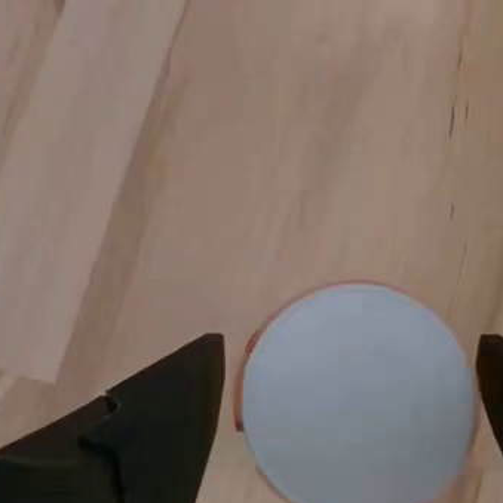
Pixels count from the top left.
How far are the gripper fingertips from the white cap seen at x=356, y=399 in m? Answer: 0.019 metres
